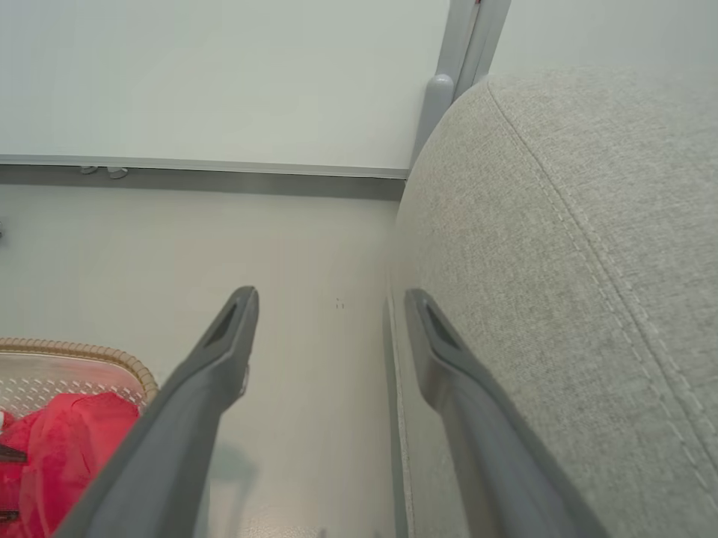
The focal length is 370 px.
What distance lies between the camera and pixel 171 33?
1.583 feet

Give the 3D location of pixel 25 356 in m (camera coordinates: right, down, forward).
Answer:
(-0.293, 0.078, 0.287)

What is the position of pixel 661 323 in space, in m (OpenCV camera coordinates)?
(0.106, 0.019, 0.137)

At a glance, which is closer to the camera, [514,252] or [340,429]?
[514,252]

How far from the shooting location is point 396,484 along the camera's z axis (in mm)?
388

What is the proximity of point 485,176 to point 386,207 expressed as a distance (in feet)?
1.53

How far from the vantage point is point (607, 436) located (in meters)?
0.13

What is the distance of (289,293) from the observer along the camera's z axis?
539 millimetres

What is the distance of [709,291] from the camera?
0.451 feet

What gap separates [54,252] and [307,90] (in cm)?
48.6

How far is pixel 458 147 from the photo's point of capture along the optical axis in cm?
27.7

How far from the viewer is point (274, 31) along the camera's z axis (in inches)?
19.46

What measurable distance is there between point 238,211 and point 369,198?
0.817ft

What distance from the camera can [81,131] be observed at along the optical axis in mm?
570

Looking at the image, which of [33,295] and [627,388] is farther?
[33,295]

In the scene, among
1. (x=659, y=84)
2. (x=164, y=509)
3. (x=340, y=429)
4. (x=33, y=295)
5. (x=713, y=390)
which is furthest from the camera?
(x=33, y=295)

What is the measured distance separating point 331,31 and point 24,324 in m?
0.59

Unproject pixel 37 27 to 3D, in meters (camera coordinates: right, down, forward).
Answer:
(-0.457, -0.348, 0.455)

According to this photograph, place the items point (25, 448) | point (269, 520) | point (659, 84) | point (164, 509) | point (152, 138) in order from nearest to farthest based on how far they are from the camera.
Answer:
point (164, 509), point (659, 84), point (25, 448), point (269, 520), point (152, 138)

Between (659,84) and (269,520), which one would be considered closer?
(659,84)

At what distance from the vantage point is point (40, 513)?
0.23m

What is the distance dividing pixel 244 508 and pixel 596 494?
13.45 inches

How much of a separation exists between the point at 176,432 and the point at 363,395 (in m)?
0.41
